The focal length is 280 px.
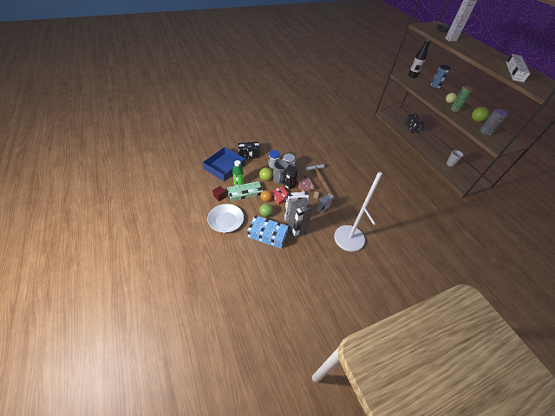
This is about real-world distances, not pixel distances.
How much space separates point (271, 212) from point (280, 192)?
5.96 inches

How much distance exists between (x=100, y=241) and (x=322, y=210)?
1.08 meters

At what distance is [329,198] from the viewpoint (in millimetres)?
1451

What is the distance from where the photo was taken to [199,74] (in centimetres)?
234.1

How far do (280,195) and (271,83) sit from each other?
125.0 centimetres

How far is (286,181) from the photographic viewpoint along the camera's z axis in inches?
61.09

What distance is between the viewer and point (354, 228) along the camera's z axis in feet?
4.33

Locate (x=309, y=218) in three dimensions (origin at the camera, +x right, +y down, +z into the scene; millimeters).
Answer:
(146, 50, 1303)

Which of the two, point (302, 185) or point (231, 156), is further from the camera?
point (231, 156)

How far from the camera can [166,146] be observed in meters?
1.75

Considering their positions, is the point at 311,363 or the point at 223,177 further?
the point at 223,177

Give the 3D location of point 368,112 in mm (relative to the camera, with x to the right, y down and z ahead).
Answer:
(685, -725, 2140)

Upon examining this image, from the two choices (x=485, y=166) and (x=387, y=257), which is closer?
(x=387, y=257)

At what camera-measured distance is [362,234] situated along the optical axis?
1406 mm

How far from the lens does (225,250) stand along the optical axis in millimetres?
1316

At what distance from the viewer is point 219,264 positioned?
4.167 ft

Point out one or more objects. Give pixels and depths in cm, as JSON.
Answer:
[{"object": "hammer", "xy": [321, 178], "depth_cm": 162.4}, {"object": "mug", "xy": [279, 173], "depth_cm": 152.8}, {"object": "box", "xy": [279, 195], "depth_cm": 151.8}]

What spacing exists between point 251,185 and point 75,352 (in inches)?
39.87
